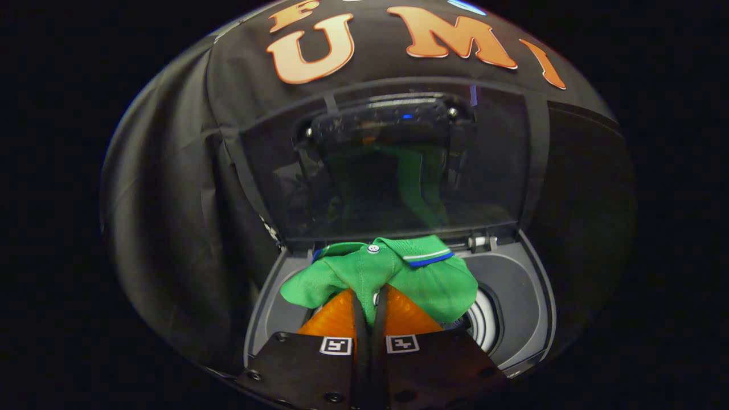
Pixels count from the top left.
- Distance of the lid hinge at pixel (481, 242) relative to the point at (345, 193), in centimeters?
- About 19.7 centimeters.
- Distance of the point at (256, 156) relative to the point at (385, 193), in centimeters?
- About 18.2 centimeters.
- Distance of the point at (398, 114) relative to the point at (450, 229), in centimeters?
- About 17.4 centimeters.
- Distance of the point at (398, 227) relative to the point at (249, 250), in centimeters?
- About 73.7 centimeters.
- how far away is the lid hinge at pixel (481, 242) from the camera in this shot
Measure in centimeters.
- Estimated at 22.2 centimeters.
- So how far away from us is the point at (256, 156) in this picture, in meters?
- 0.208 meters.
